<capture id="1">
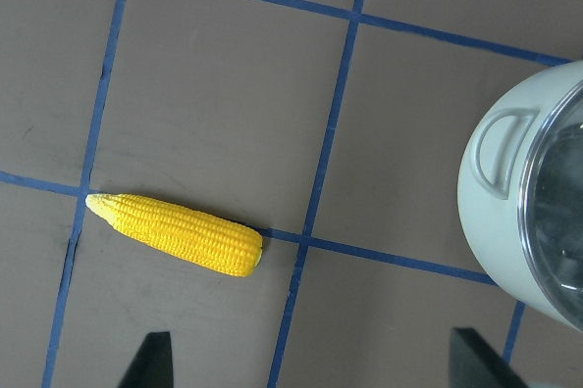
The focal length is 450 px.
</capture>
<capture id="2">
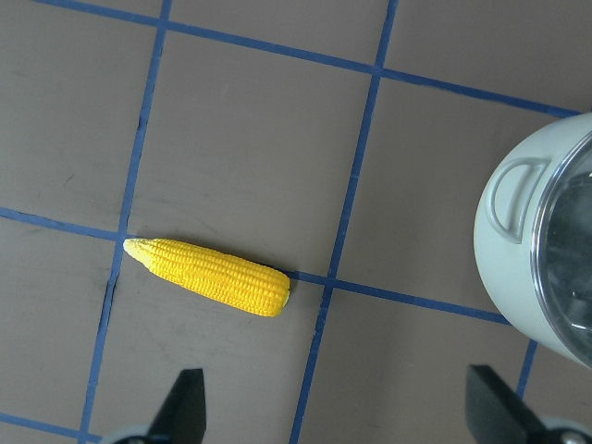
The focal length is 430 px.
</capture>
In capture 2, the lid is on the right.
